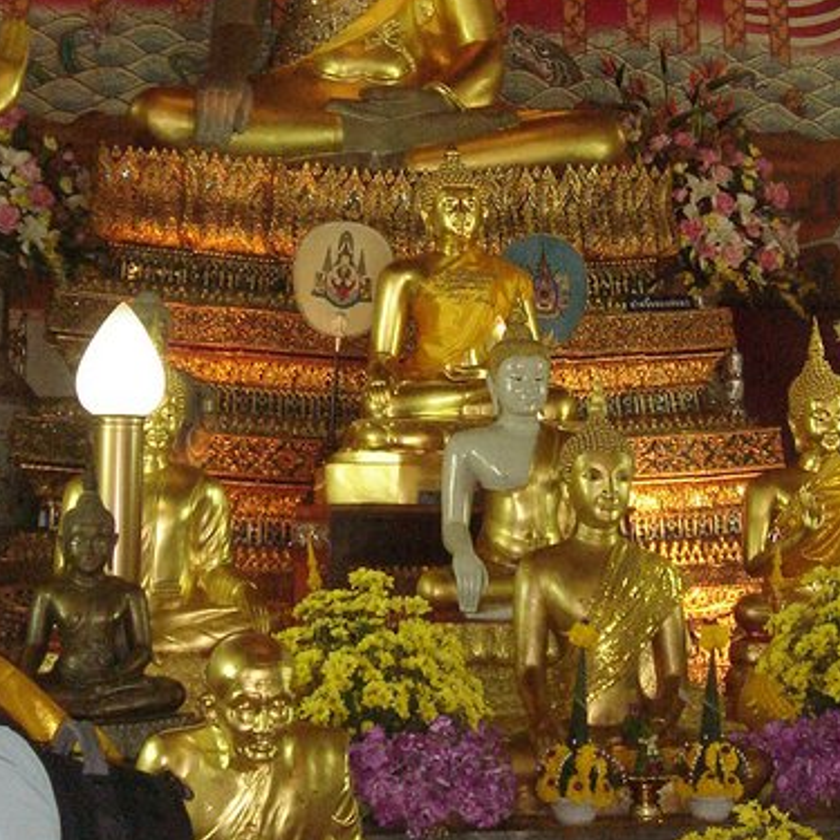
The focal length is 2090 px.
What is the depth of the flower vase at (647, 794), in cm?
375.8
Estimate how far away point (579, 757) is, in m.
3.721
